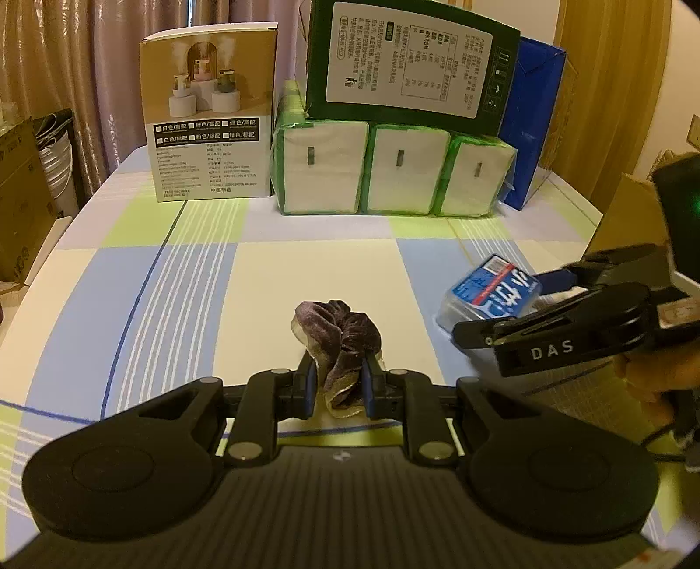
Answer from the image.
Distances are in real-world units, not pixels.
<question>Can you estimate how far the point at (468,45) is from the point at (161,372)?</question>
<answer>Roughly 0.364 meters in a straight line.</answer>
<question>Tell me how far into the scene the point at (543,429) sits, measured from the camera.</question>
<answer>Roughly 0.059 meters.</answer>
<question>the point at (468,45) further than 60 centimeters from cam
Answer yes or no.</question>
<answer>No</answer>
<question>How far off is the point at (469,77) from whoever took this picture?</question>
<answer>About 0.251 meters.</answer>
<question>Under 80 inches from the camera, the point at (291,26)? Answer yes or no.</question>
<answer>Yes</answer>
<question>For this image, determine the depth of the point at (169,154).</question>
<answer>Roughly 0.287 meters.</answer>
